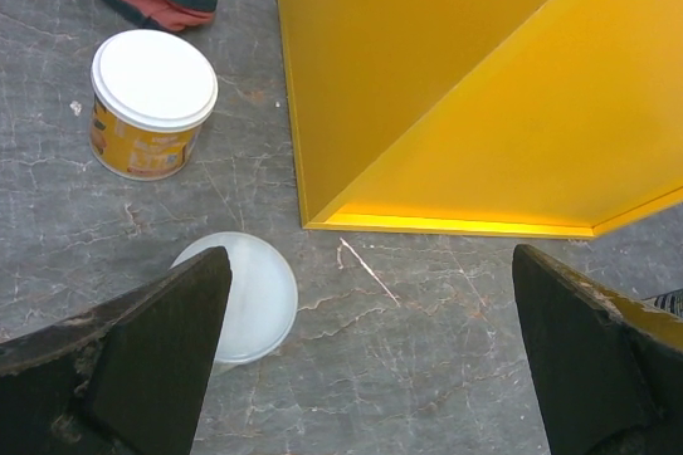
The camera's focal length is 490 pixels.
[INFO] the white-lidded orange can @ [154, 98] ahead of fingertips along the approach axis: 13 cm.
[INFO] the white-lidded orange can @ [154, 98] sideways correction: 12 cm to the left.
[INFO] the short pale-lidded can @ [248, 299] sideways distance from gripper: 6 cm to the left.
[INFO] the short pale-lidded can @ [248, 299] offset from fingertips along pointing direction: 4 cm.
